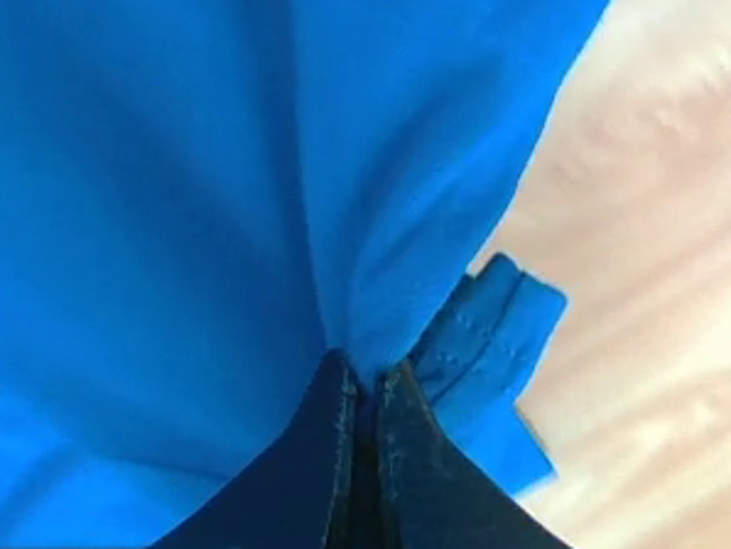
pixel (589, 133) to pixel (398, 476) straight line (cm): 14.0
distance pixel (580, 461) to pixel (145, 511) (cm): 11.6
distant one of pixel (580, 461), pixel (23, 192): pixel (580, 461)
